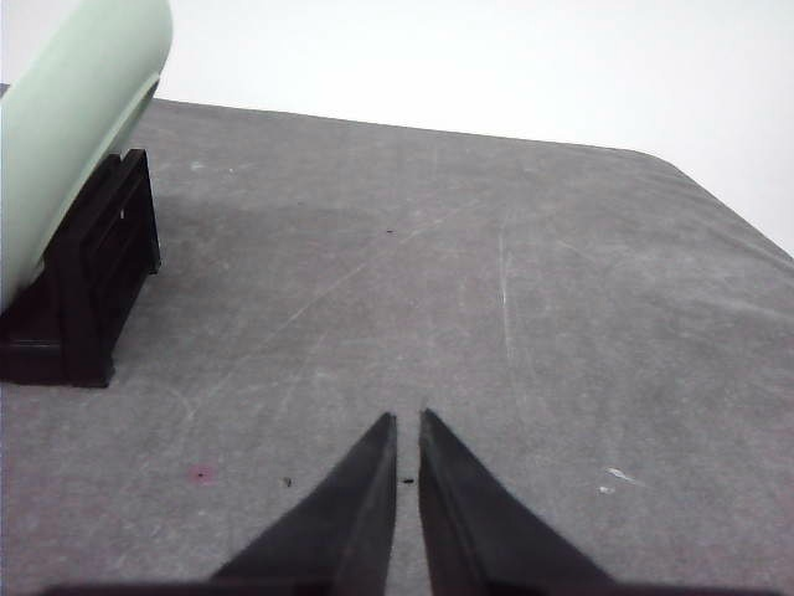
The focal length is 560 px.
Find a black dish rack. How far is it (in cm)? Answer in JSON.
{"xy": [87, 279], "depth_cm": 24.7}
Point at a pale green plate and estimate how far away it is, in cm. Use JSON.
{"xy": [68, 138], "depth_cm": 20.0}
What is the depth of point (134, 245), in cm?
32.2
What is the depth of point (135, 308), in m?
0.327
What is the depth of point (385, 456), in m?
0.101
